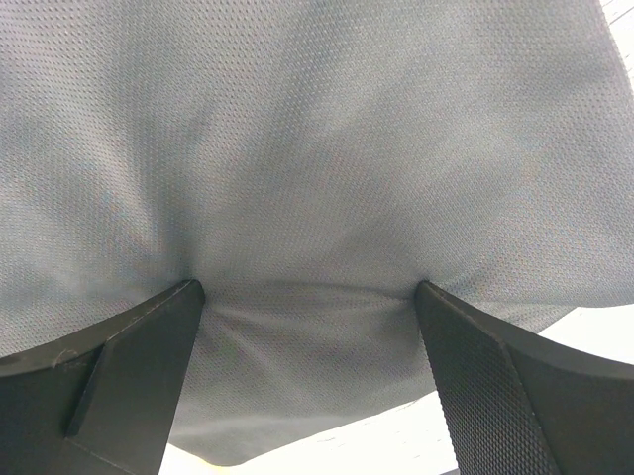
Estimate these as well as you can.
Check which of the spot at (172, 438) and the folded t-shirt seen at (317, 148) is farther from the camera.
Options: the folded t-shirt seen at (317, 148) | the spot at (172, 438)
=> the spot at (172, 438)
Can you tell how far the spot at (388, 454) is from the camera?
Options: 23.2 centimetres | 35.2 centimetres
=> 23.2 centimetres
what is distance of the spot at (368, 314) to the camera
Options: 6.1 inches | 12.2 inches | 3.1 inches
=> 6.1 inches
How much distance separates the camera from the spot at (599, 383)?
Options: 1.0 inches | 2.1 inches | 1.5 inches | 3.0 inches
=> 2.1 inches
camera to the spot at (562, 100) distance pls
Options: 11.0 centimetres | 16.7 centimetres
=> 11.0 centimetres
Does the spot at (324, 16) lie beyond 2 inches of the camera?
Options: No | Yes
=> Yes
